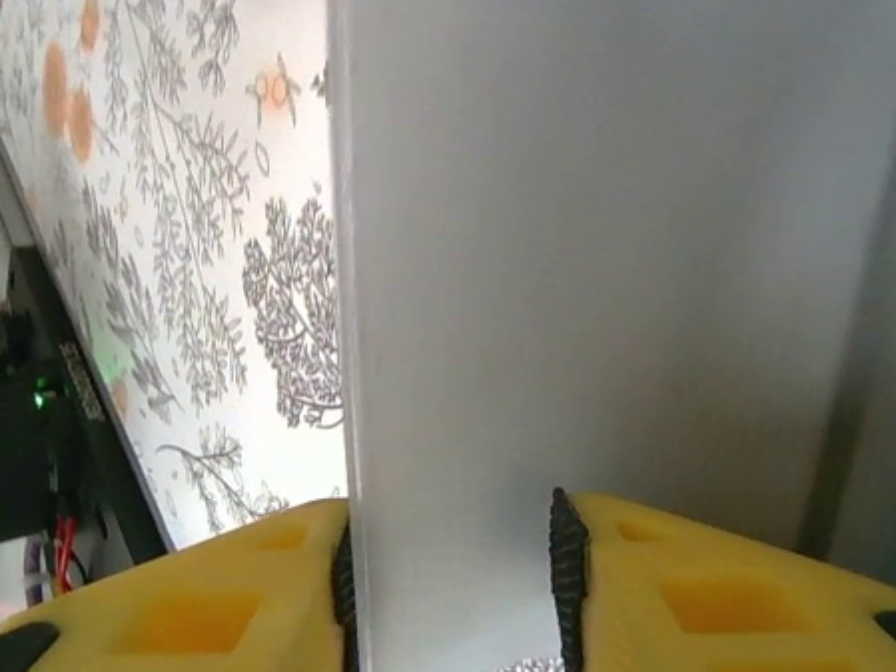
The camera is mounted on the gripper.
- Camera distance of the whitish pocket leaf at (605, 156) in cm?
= 8.8
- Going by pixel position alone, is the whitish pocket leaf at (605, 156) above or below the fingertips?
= above
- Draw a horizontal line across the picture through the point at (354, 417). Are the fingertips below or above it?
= below
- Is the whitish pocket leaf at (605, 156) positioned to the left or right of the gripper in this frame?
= right
